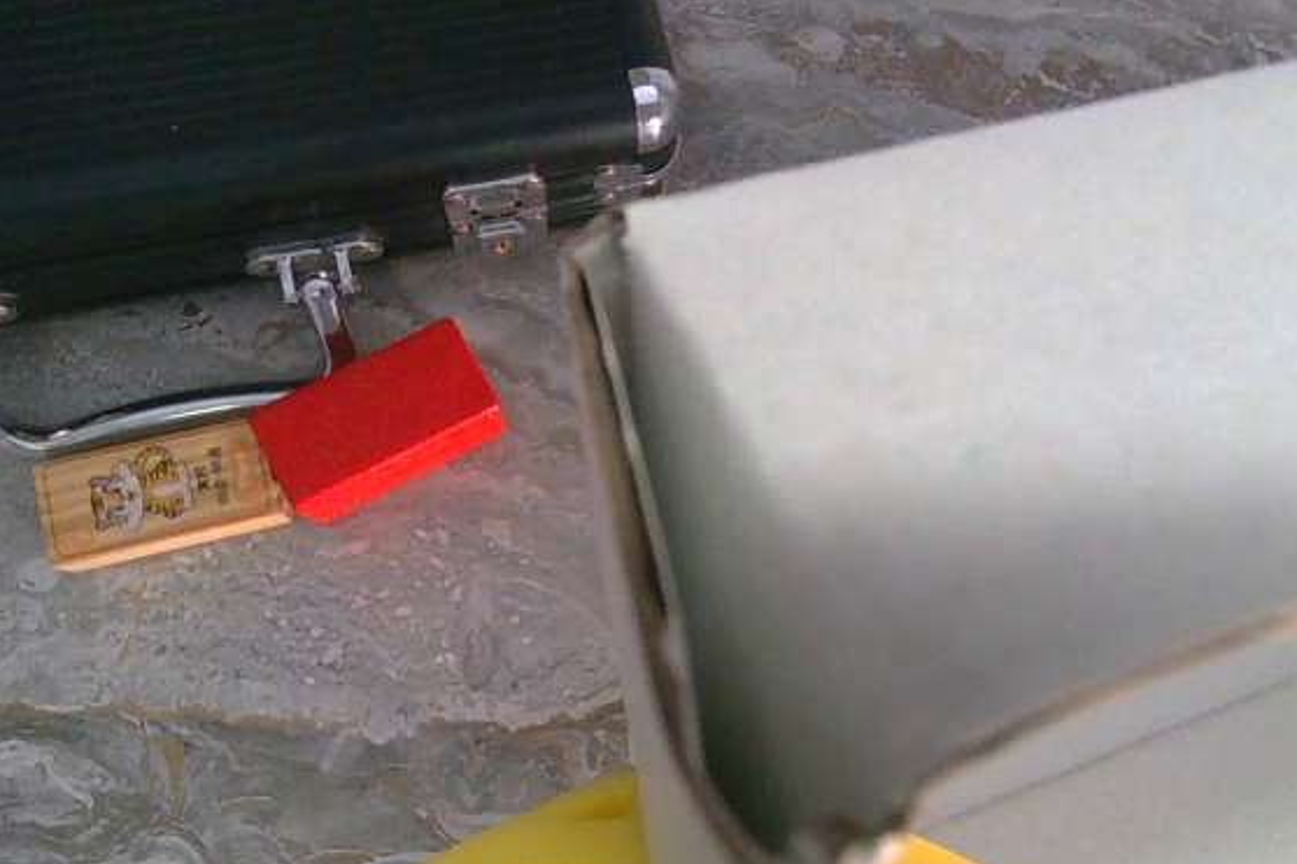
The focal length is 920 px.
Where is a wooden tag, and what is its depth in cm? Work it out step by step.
Position in the image: (199, 485)
Edge pixels: (148, 441), (173, 548)
Span in pixels = √((173 − 148)² + (548 − 441)²) = 110 px
Real span ≈ 3.0 cm
Depth = focal length × real span / span in pixels = 920 × 3.0 / 110 = 25.1 cm
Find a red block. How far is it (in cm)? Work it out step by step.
Position in the image: (401, 411)
Edge pixels: (275, 475), (481, 372)
Span in pixels = √((481 − 275)² + (475 − 372)²) = 230 px
Real span ≈ 5.9 cm
Depth = focal length × real span / span in pixels = 920 × 5.9 / 230 = 23.6 cm
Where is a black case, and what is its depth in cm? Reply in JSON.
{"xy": [164, 101], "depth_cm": 21.3}
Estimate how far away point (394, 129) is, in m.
0.220
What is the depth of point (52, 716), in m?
0.246
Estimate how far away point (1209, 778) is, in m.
0.151
